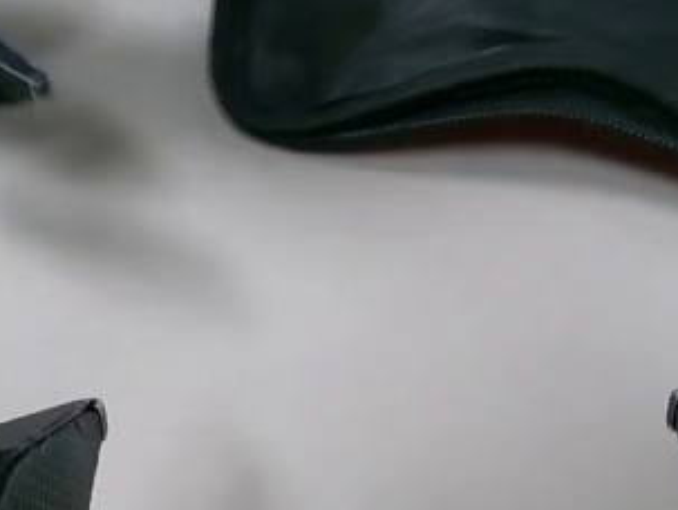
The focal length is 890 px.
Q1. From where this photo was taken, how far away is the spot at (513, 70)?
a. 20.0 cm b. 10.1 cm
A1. a.

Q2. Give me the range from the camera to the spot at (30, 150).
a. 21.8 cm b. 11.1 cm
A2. a.

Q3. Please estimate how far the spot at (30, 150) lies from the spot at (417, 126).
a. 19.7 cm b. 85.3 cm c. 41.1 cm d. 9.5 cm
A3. d.

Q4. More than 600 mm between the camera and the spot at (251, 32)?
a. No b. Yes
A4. a.

